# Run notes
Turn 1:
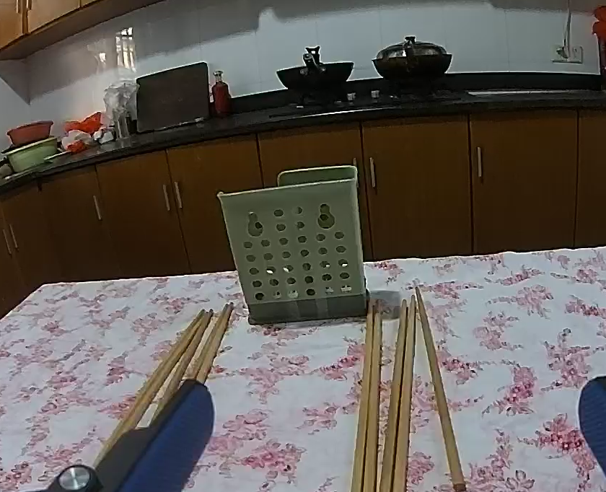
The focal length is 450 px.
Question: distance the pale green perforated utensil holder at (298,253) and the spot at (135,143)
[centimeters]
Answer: 157.7 centimetres

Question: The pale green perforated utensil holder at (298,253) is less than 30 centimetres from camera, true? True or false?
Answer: False

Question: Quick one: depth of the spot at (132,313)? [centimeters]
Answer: 54.2 centimetres

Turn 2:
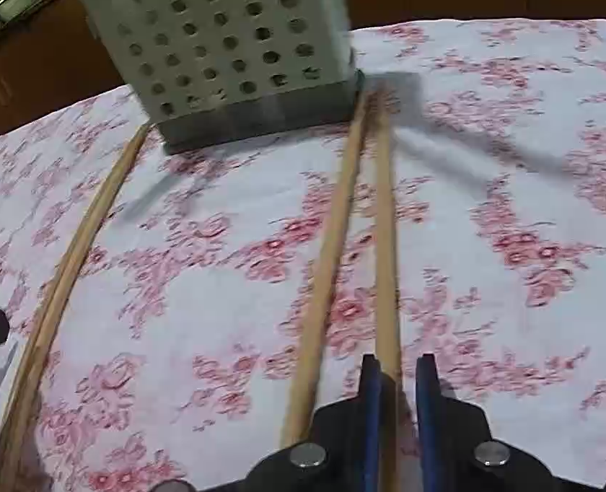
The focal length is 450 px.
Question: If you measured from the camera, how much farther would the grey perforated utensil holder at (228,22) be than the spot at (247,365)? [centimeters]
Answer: 4.8 centimetres

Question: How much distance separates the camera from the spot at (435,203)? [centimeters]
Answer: 17.8 centimetres

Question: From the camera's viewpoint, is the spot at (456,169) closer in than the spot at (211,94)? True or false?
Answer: True

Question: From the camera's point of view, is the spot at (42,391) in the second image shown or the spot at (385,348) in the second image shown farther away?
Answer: The spot at (42,391) in the second image shown

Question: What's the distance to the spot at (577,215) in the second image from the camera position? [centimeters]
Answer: 15.1 centimetres

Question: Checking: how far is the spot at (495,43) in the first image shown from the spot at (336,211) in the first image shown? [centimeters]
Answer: 186.0 centimetres

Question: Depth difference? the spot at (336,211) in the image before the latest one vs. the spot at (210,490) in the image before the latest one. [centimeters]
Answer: 15.2 centimetres

